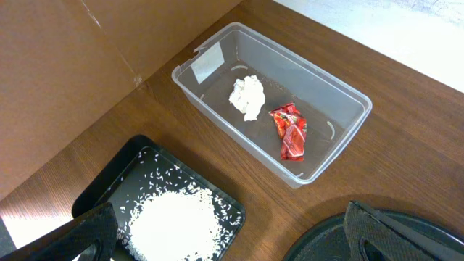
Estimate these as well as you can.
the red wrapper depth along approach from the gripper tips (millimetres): 336
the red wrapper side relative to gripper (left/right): right
